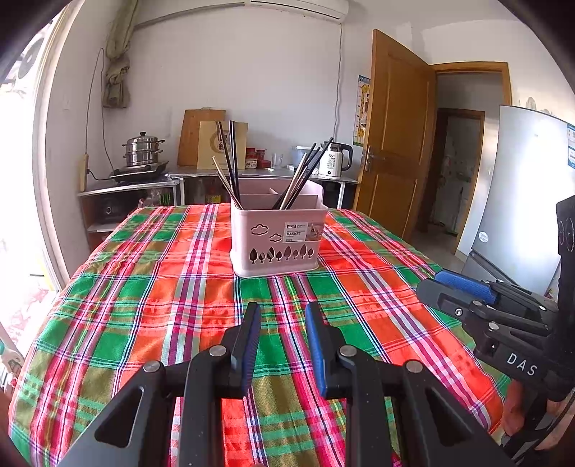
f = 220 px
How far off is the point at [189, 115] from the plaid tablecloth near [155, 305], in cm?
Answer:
Looks like 156.2 cm.
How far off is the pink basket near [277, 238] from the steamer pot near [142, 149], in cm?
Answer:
Looks like 128.6 cm.
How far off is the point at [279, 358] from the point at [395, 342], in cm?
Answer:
Looks like 15.0 cm.
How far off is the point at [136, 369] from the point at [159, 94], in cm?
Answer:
Looks like 180.0 cm.
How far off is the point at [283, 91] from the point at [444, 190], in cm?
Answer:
Looks like 303.1 cm.
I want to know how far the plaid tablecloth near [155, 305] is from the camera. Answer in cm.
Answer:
Somewhere near 25.4 cm.
